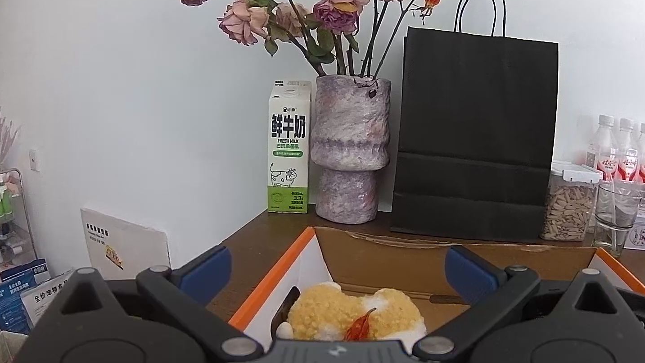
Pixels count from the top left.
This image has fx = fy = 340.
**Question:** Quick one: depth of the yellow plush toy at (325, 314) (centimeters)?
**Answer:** 22.5 centimeters

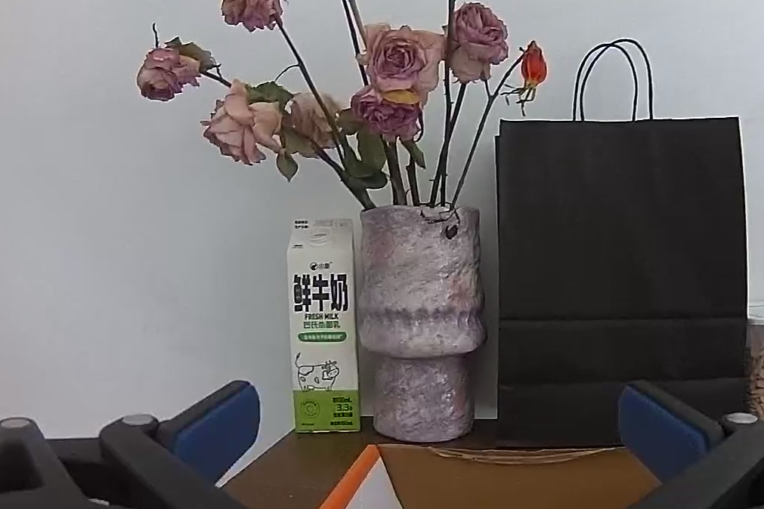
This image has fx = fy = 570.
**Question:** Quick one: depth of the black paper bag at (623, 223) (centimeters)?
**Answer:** 53.8 centimeters

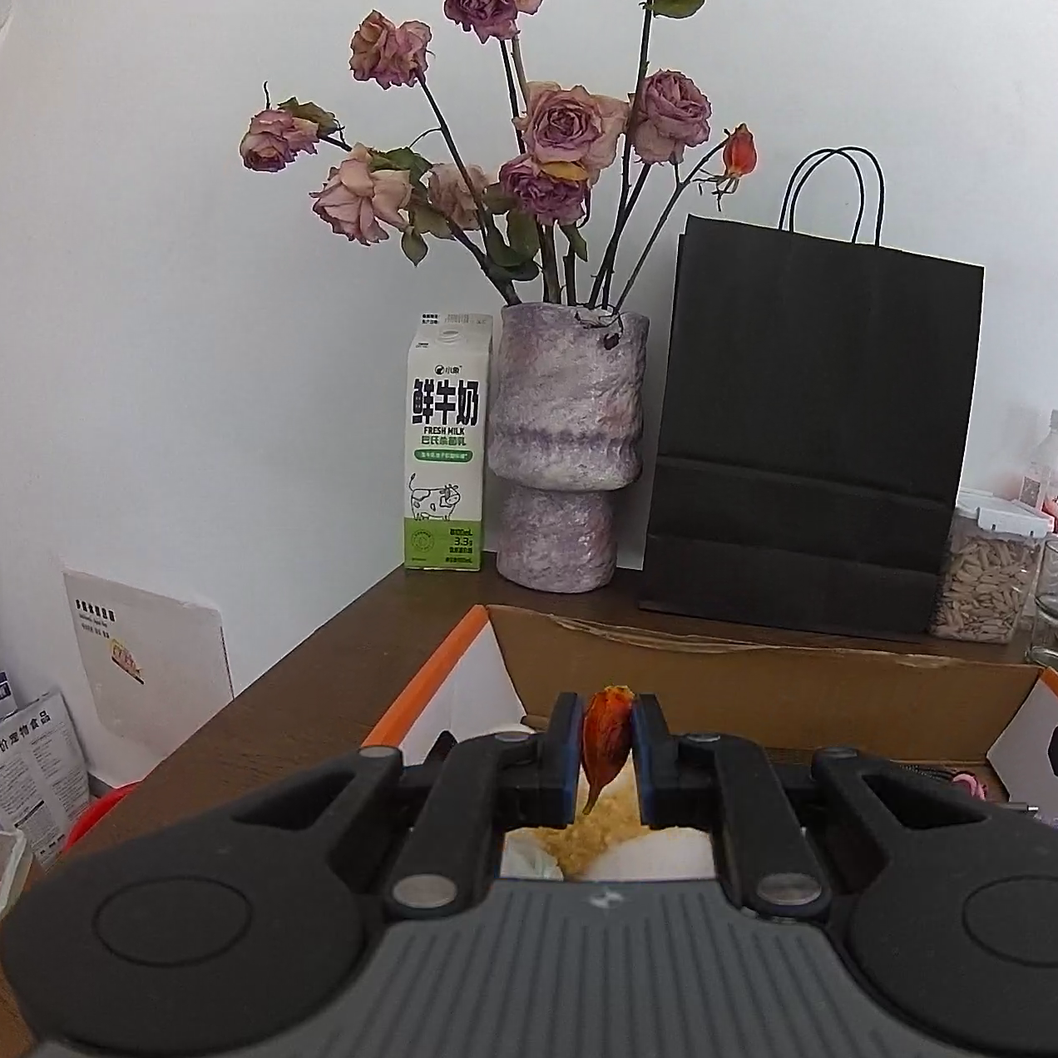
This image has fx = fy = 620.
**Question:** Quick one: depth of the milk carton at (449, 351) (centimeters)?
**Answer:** 50.8 centimeters

